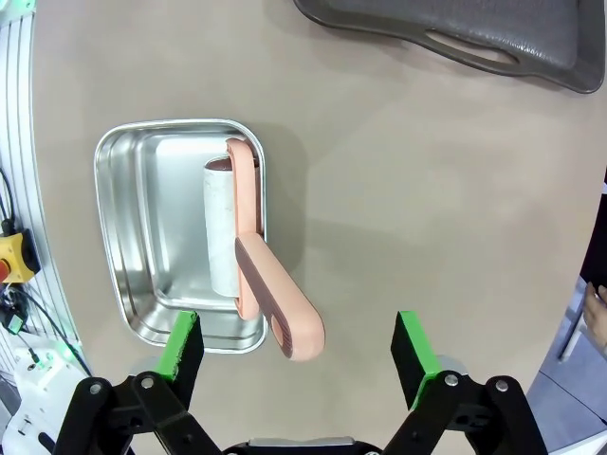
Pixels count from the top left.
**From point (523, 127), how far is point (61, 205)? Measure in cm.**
44.3

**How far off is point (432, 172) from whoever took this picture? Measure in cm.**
27.2

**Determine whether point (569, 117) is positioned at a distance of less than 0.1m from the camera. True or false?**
false

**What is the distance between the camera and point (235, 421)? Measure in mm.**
382

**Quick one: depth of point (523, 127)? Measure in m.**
0.254

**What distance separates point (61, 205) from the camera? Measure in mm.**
282

